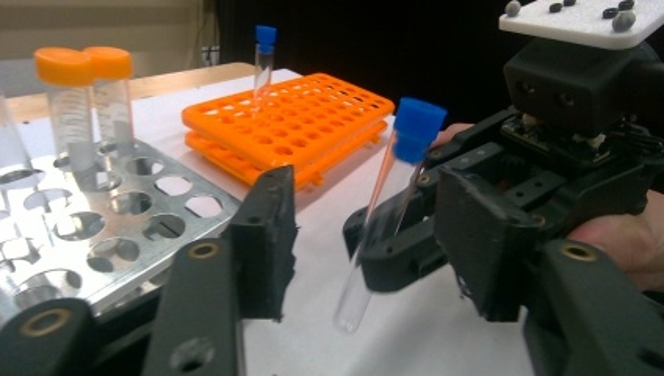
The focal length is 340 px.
(1) Range to point [44, 262] in metres? Return JSON.
Solution: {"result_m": 0.128}
(2) So how far is point [85, 143] from point [122, 94] in metres? Return JSON.
Solution: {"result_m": 0.031}
(3) How far do you reckon point [602, 260] is from point [30, 235] in metres? Return JSON.
Solution: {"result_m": 0.187}
